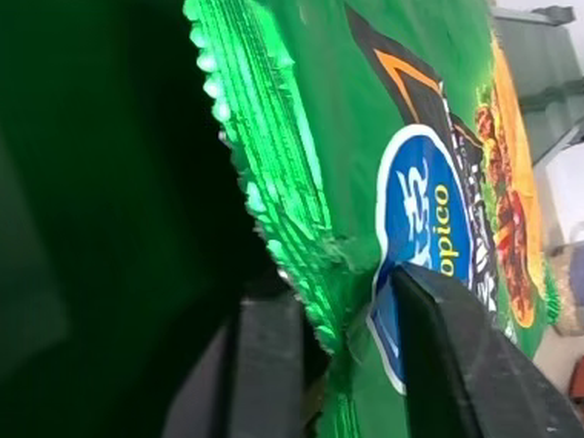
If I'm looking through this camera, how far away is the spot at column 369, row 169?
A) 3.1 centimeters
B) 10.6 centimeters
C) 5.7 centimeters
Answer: B) 10.6 centimeters
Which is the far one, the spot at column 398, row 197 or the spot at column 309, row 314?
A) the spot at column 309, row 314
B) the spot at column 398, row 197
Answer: B) the spot at column 398, row 197
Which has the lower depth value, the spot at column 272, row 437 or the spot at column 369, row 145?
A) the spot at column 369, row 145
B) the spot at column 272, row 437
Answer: B) the spot at column 272, row 437
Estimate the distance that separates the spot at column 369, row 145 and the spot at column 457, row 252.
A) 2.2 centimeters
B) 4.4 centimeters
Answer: B) 4.4 centimeters
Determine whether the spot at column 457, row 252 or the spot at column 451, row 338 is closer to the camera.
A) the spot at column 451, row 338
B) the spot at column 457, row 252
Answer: A) the spot at column 451, row 338
